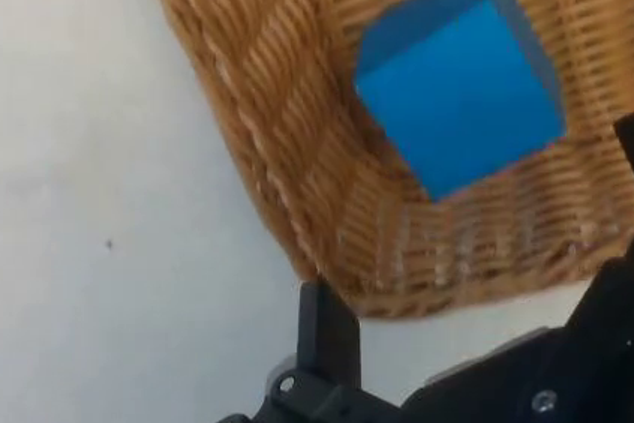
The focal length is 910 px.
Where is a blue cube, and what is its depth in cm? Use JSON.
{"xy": [457, 81], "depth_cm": 28.1}
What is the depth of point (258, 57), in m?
0.302
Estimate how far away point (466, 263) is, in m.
0.342
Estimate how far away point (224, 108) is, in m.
0.297
